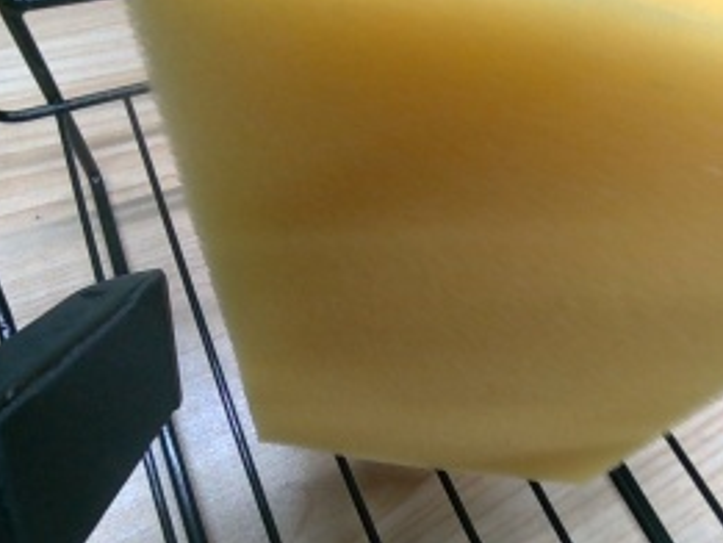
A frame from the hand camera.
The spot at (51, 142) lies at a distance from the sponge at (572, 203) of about 19.9 cm.
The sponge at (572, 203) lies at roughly 5.0 cm from the camera.
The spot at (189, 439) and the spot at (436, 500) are 6.6 cm apart.
